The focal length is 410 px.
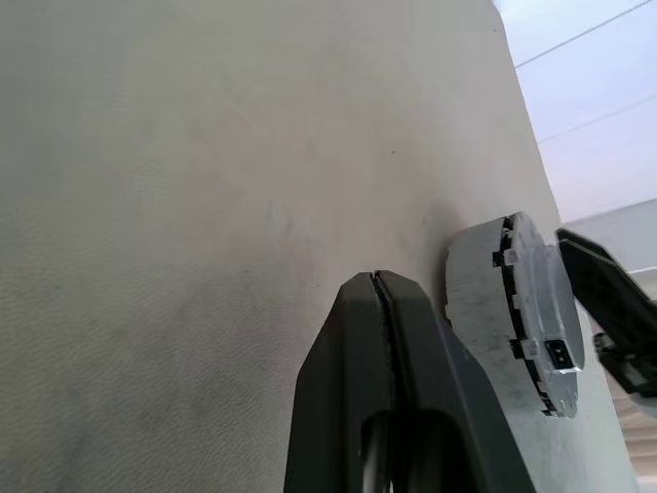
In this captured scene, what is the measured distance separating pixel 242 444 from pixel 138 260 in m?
0.045

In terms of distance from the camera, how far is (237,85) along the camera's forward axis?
117 millimetres

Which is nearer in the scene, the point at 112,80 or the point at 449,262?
the point at 112,80

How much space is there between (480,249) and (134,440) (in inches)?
6.27

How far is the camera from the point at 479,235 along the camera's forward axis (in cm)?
19.5

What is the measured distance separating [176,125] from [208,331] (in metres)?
0.050

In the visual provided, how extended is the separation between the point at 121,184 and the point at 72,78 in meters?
0.022

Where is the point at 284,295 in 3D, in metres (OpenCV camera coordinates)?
(-0.012, 0.012, 0.109)

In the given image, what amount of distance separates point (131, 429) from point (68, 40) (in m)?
0.077

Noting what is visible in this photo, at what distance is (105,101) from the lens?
84 millimetres

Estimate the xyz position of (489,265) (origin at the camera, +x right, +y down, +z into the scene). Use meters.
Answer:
(0.070, 0.007, 0.178)

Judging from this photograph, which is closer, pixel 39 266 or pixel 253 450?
pixel 39 266

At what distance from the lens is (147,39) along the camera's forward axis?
96 mm

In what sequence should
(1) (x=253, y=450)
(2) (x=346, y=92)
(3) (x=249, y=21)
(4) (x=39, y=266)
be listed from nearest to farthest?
(4) (x=39, y=266) → (1) (x=253, y=450) → (3) (x=249, y=21) → (2) (x=346, y=92)

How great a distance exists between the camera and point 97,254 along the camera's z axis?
76 mm

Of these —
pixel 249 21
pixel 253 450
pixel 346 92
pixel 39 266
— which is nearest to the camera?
pixel 39 266

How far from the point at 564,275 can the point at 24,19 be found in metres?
0.220

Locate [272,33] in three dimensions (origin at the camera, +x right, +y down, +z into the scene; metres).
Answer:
(-0.020, -0.075, 0.139)

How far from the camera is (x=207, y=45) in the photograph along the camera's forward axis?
112 mm

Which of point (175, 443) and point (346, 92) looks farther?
point (346, 92)

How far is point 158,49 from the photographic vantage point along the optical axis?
0.098 metres

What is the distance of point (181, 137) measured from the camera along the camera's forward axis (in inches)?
3.83

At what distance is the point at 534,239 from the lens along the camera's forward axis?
19.8 centimetres
